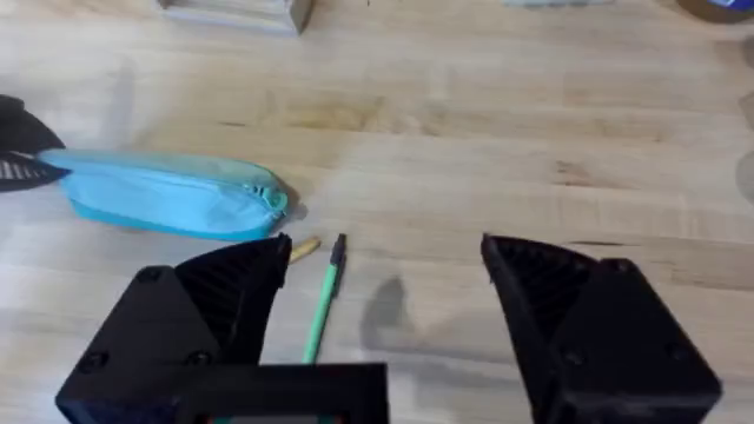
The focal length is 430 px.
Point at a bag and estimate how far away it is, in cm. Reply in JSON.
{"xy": [165, 193], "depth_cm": 39.1}
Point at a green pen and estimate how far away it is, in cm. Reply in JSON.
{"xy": [323, 299], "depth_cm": 42.2}
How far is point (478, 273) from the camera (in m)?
0.42
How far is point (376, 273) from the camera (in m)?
0.43
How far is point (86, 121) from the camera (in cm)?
51.1
